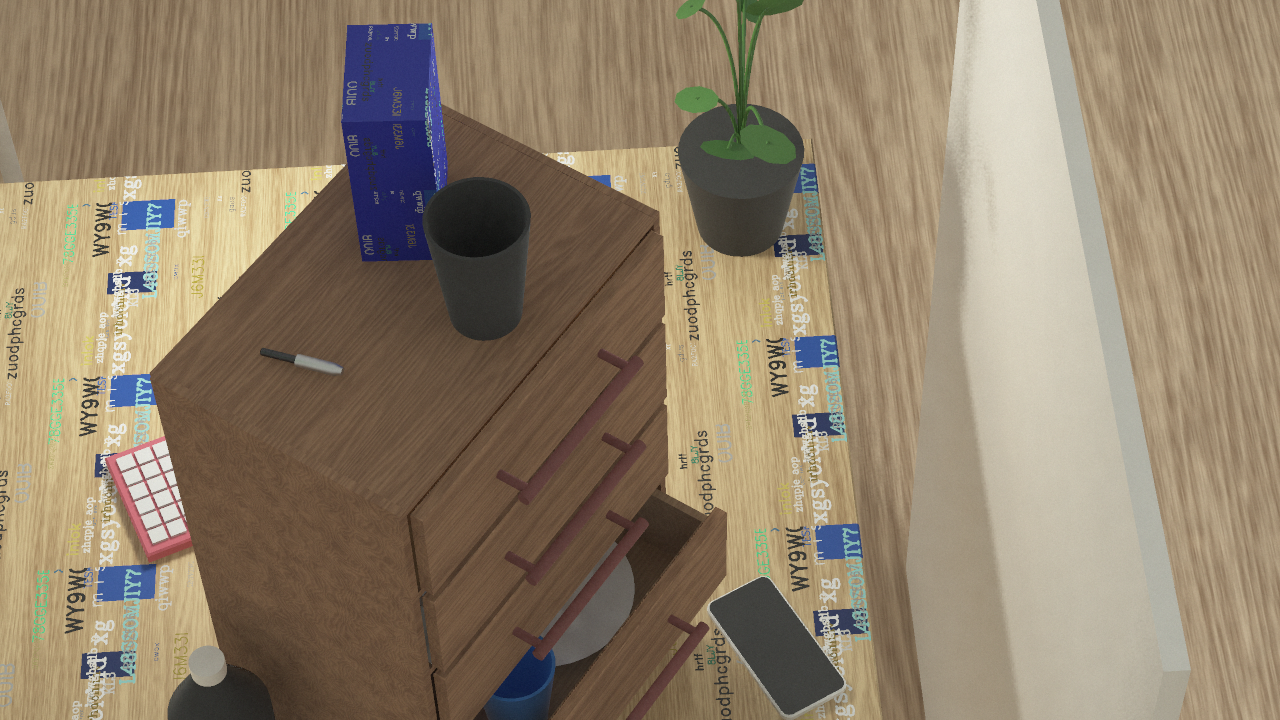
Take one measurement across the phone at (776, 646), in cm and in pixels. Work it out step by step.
Actual span ≈ 7.1 cm
Edges: (747, 668), (805, 626)
Apparent span = sqrt((805 - 747)^2 + (668 - 626)^2) = 72 px
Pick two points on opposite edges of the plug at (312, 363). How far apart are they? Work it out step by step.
Actual span ≈ 6.9 cm
Edges: (260, 350), (343, 371)
Apparent span = sqrt((343 - 260)^2 + (371 - 350)^2) = 86 px
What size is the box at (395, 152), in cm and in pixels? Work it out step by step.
Actual span ≈ 19.2 cm
Edges: (381, 24), (407, 260)
Apparent span = sqrt((407 - 381)^2 + (260 - 24)^2) = 237 px
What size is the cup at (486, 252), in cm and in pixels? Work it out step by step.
Actual span ≈ 12.6 cm
Edges: (464, 179), (510, 331)
Apparent span = sqrt((510 - 464)^2 + (331 - 179)^2) = 159 px
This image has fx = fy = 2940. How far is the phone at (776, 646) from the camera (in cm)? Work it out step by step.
Depth = focal length * actual span / apparent span = 2940 * 7.1 / 72 = 289.9 cm
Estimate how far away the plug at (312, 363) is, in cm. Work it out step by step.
Depth = focal length * actual span / apparent span = 2940 * 6.9 / 86 = 235.9 cm
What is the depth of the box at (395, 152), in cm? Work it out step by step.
Depth = focal length * actual span / apparent span = 2940 * 19.2 / 237 = 238.2 cm
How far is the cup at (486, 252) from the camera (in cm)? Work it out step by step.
Depth = focal length * actual span / apparent span = 2940 * 12.6 / 159 = 233.0 cm
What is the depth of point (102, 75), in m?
4.446
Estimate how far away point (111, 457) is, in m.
2.917
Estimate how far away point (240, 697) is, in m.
2.455
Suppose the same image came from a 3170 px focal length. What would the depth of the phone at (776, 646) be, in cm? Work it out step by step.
Depth = focal length * actual span / apparent span = 3170 * 7.1 / 72 = 312.6 cm
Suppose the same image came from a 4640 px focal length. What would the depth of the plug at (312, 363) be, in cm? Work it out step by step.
Depth = focal length * actual span / apparent span = 4640 * 6.9 / 86 = 372.3 cm
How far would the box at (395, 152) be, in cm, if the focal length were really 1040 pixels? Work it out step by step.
Depth = focal length * actual span / apparent span = 1040 * 19.2 / 237 = 84.3 cm
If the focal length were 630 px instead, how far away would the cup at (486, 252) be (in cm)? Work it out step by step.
Depth = focal length * actual span / apparent span = 630 * 12.6 / 159 = 49.9 cm
